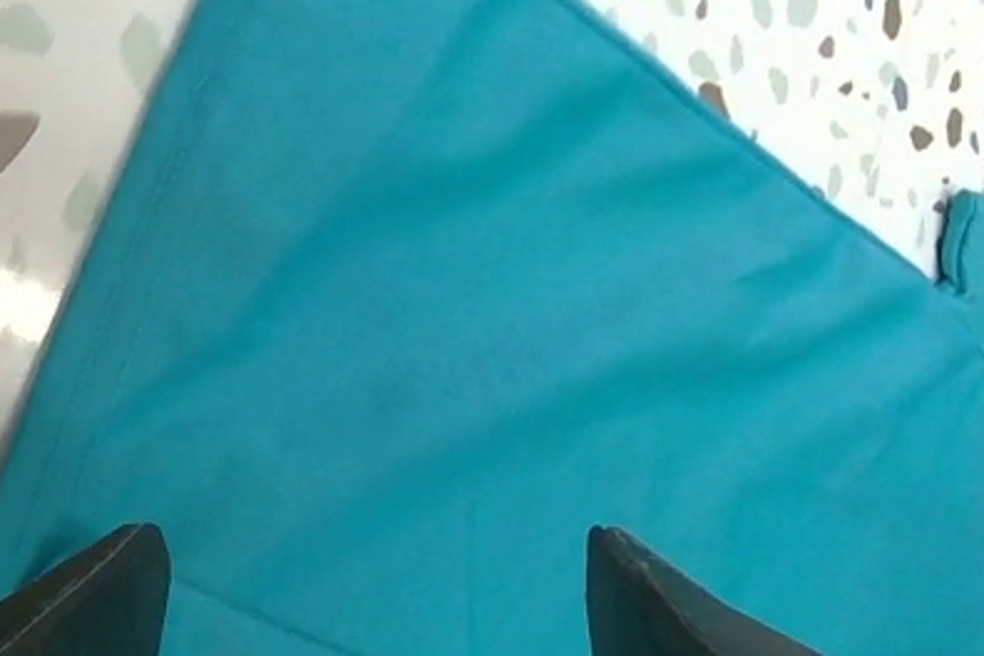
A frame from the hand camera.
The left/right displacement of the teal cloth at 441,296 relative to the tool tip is fourteen millimetres to the right.
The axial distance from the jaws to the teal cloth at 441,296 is one hundred thirty-one millimetres.
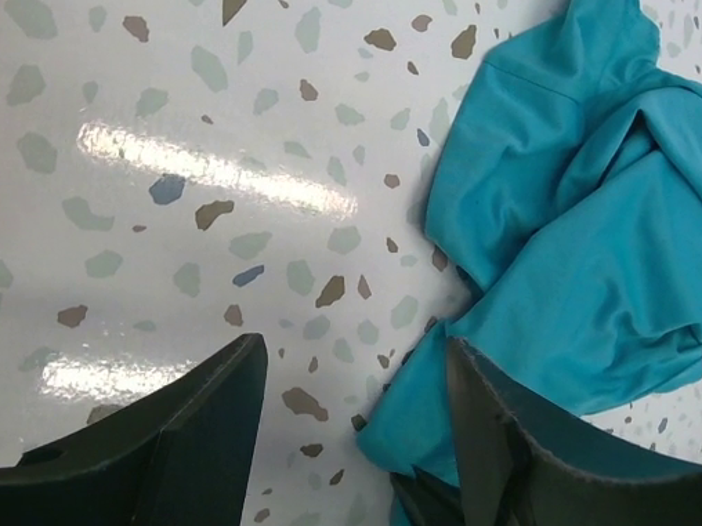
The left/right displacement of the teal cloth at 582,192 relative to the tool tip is one hundred thirty-seven millimetres to the right.
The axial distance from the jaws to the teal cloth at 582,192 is one hundred seventy-eight millimetres.
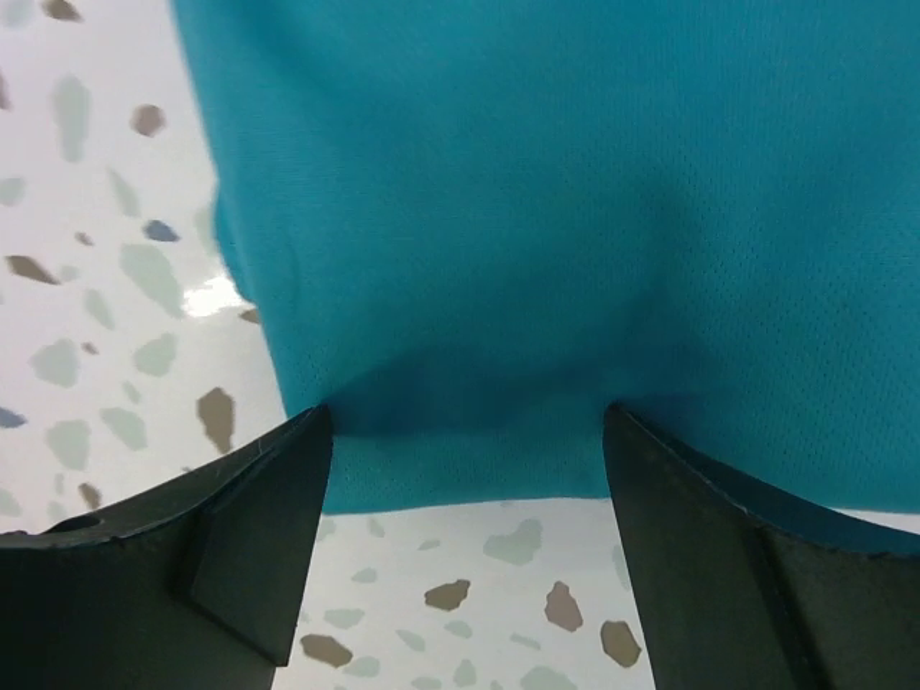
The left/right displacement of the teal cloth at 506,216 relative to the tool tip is ten millimetres to the right.
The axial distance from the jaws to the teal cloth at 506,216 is twenty-eight millimetres.
